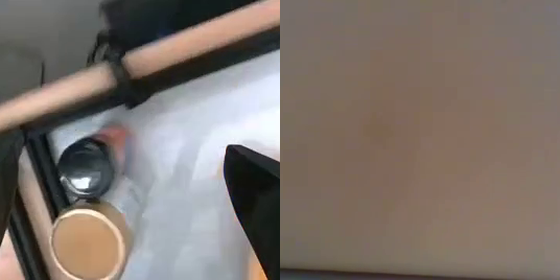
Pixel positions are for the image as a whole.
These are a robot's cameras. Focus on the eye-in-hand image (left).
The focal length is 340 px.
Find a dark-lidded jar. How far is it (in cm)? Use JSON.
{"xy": [85, 166], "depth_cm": 25.2}
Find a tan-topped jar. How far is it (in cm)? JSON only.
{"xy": [88, 244], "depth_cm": 25.4}
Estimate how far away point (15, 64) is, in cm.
130.9
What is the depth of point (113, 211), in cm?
26.4
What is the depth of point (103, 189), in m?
0.25
